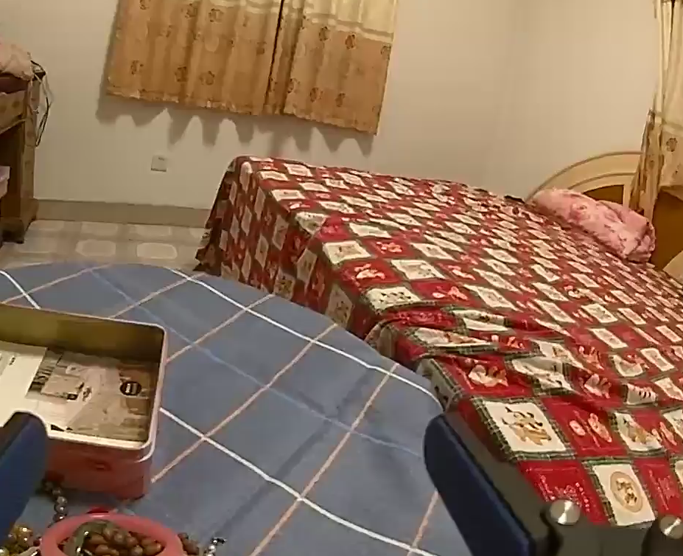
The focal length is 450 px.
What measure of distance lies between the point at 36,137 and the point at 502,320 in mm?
2237

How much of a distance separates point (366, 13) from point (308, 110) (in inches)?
27.16

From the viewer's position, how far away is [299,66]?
7.262ft

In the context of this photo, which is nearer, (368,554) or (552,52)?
(368,554)

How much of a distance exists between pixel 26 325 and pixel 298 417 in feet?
0.868

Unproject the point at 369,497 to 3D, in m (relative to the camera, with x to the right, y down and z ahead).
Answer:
(0.028, 0.165, 0.317)

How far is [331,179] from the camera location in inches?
57.70

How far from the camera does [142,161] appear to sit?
220.3 centimetres

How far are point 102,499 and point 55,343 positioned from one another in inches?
7.02

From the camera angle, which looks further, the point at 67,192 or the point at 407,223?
the point at 67,192

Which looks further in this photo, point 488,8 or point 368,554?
point 488,8

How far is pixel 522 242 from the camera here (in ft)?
4.583

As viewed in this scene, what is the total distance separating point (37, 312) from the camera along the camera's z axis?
1.094ft

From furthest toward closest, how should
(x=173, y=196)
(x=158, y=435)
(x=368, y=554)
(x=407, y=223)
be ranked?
(x=173, y=196) → (x=407, y=223) → (x=158, y=435) → (x=368, y=554)

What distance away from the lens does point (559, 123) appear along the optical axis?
249.9cm

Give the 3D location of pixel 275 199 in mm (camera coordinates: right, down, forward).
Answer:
(-162, -198, 1124)

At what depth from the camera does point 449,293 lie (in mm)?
733

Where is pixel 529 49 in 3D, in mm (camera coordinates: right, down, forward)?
(1390, -1536, 2658)

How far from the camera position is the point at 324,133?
257.5cm

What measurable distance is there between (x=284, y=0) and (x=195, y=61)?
1.933ft

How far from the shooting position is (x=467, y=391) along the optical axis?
508 millimetres

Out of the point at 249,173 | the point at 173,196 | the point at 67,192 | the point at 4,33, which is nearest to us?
the point at 249,173

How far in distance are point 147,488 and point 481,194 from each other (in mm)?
2079
